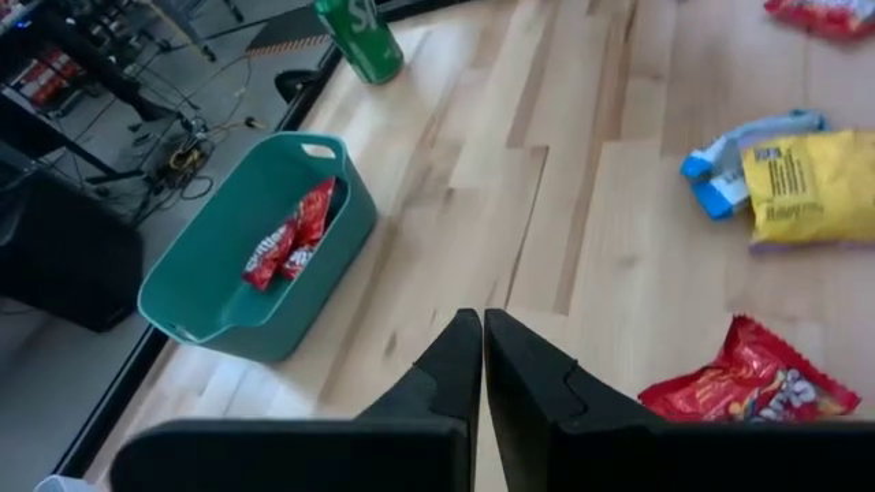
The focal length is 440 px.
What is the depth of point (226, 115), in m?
3.034
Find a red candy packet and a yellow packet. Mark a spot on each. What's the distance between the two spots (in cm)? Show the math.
Red candy packet: pixel (760, 384), depth ≈ 21.1 cm
Yellow packet: pixel (810, 171), depth ≈ 24.5 cm
Difference in the image plane ≈ 12.1 cm
Depth difference = 24.5 − 21.1 = 3.4 cm
Total distance = √(difference in the image plane² + depth difference²) = √(12.1² + 3.4²) = 12.6 cm
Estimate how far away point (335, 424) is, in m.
0.035
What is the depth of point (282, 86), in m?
0.643
